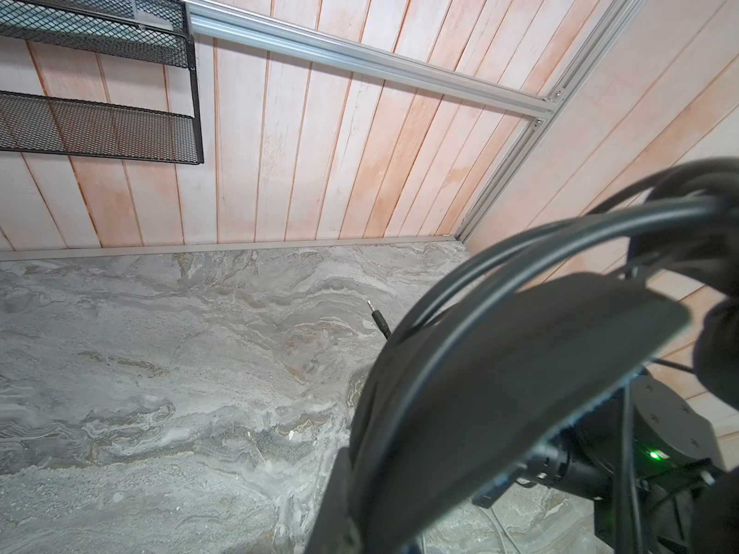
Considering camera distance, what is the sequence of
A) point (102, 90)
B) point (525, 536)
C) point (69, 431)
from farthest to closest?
point (525, 536) > point (102, 90) > point (69, 431)

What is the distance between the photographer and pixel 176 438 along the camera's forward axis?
41.8cm

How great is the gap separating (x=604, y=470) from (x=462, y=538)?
11.93 inches

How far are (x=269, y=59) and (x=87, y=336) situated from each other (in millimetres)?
481

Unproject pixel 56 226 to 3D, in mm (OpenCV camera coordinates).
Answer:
(-534, -81, 514)

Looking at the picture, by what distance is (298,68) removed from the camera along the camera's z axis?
50.3 cm

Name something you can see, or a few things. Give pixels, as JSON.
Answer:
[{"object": "blue-lined headband", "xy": [501, 383]}]

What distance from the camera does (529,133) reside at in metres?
0.780

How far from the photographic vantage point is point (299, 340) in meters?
0.573

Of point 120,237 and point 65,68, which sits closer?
point 65,68

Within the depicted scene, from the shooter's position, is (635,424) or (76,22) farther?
(76,22)

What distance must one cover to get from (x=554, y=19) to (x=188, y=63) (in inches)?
25.93

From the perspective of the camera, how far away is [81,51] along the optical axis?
38.9cm

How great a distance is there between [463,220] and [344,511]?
3.199 ft

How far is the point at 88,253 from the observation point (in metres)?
0.542

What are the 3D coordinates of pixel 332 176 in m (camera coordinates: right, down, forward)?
(-0.081, -0.202, 0.673)

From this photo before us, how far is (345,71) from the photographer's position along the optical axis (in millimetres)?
537

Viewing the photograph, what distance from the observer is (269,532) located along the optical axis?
39.3 cm
